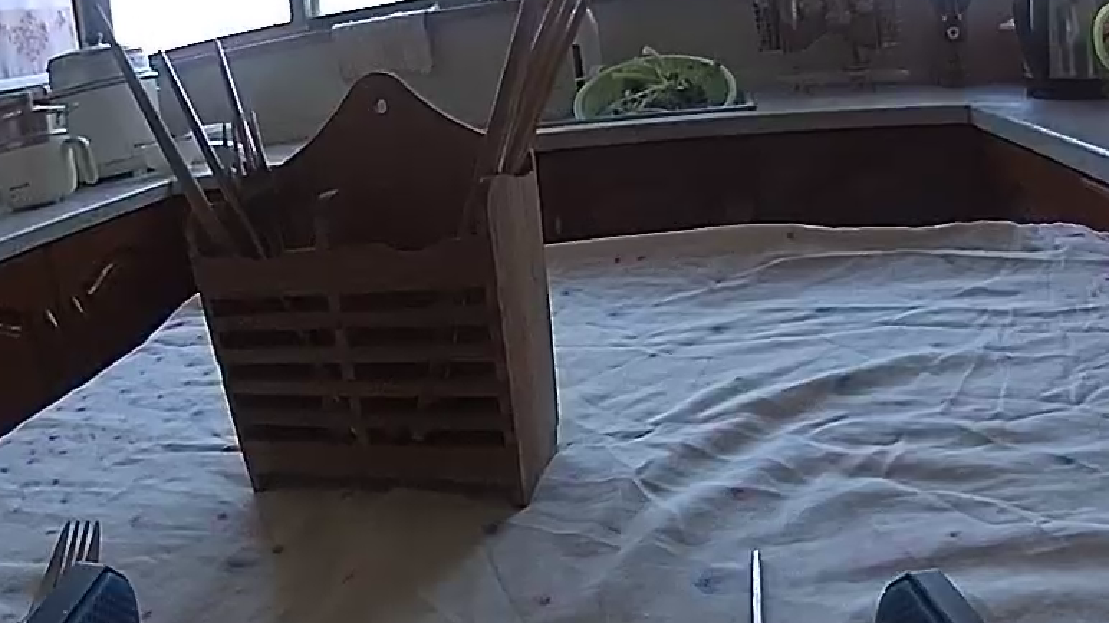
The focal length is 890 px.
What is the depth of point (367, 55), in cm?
198.4
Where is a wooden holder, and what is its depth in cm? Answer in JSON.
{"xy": [391, 349], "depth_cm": 36.9}
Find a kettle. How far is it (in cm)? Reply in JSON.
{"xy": [1053, 0], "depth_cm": 116.6}
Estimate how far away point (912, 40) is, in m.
1.549
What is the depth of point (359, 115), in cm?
41.1
